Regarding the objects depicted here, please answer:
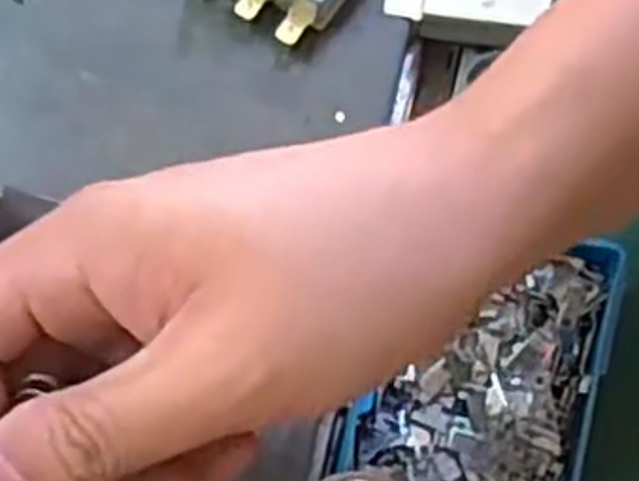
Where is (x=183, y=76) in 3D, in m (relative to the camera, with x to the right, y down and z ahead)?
(-0.041, -0.050, 0.348)

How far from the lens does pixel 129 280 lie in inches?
8.52

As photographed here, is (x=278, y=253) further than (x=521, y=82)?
No

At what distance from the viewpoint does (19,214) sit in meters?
0.314

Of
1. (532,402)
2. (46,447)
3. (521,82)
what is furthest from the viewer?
(532,402)

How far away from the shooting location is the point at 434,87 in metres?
0.380

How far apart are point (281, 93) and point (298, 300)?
0.483 ft

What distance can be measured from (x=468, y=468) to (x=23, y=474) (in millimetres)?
168

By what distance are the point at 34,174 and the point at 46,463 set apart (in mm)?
150

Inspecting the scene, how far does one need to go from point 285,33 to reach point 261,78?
1.5 centimetres

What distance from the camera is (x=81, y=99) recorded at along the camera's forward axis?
1.138 ft

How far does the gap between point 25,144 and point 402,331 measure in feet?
0.548

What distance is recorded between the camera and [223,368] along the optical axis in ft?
0.673

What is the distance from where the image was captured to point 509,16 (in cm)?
34.9

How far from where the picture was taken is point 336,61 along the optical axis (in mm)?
353

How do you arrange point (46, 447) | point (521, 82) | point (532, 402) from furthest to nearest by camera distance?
point (532, 402) → point (521, 82) → point (46, 447)

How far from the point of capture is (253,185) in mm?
222

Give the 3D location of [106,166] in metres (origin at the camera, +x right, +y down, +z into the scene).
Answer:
(-0.064, -0.022, 0.341)

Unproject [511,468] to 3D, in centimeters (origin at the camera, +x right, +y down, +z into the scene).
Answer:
(5.7, 6.8, 34.0)

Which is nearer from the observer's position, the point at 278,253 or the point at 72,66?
the point at 278,253

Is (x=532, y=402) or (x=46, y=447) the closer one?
(x=46, y=447)

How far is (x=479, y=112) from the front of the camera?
0.237 meters

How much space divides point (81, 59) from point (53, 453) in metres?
0.173
